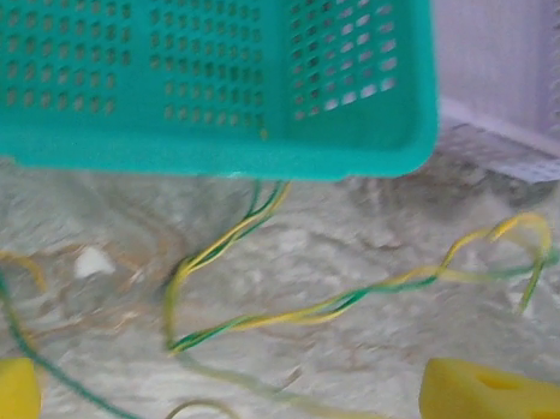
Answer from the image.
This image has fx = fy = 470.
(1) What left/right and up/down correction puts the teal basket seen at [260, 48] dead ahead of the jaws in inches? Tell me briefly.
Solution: About 0.8 in to the right and 1.2 in up.
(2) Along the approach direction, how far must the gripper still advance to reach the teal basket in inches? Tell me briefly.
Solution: Approximately 10.6 in.
